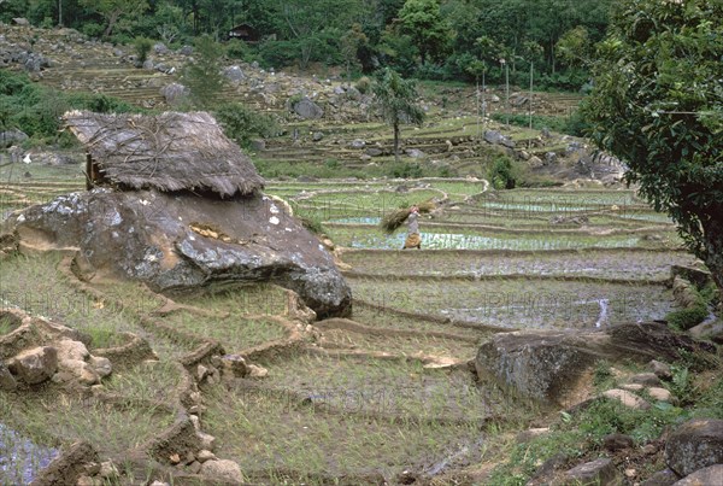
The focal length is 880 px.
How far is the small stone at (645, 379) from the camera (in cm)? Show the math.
Opposite edges: (629, 379), (661, 383)
Real span ≈ 27.3 cm
Apparent span = √((661 − 629)² + (383 − 379)²) = 32 px
Depth = focal length × real span / apparent span = 880 × 27.3 / 32 = 750.8 cm
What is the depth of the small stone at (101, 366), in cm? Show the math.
Opposite edges: (91, 355), (110, 375)
Real span ≈ 25.5 cm
Apparent span = √((110 − 91)² + (375 − 355)²) = 28 px
Depth = focal length × real span / apparent span = 880 × 25.5 / 28 = 801.4 cm
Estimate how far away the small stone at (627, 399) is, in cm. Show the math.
Opposite edges: (607, 390), (646, 407)
Real span ≈ 32.6 cm
Apparent span = √((646 − 607)² + (407 − 390)²) = 43 px
Depth = focal length × real span / apparent span = 880 × 32.6 / 43 = 667.2 cm
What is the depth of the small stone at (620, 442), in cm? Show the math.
Opposite edges: (602, 446), (633, 439)
Real span ≈ 21.1 cm
Apparent span = √((633 − 602)² + (446 − 439)²) = 32 px
Depth = focal length × real span / apparent span = 880 × 21.1 / 32 = 580.2 cm
